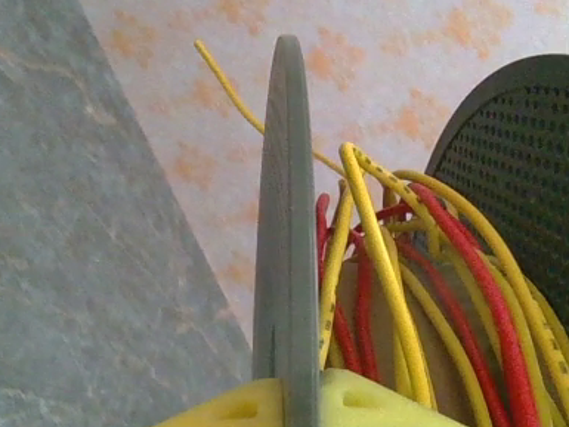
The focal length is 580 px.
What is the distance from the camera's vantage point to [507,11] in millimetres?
434

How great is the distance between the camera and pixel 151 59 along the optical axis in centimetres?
56.2

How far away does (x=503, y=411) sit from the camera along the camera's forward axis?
11.0 cm

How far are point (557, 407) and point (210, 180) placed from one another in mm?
536

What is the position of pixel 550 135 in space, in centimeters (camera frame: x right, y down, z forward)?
(6.0, -1.8, 12.8)

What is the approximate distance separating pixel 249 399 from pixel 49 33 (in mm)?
513

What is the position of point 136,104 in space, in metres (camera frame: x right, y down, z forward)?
(-0.151, -0.113, 0.597)

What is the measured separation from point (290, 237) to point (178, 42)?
509 millimetres

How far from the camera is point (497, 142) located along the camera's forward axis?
0.152 m

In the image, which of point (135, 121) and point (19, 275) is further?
point (135, 121)

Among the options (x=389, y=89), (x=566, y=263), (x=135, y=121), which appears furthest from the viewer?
(x=135, y=121)

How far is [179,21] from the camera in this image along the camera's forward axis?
1.741 ft

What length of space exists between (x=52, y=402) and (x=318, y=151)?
316 millimetres

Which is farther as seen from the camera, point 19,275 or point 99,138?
point 99,138

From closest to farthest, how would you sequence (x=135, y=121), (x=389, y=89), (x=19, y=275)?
1. (x=19, y=275)
2. (x=389, y=89)
3. (x=135, y=121)

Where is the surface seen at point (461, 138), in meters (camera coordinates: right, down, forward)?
(0.055, -0.023, 0.176)

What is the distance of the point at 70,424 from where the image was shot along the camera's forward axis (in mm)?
488

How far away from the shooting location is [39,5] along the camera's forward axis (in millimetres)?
508

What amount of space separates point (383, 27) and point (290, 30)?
8.2cm

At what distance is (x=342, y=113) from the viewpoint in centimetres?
52.9

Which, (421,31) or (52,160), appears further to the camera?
(52,160)

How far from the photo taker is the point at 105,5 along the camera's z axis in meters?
0.545

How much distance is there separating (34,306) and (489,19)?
42.6 cm
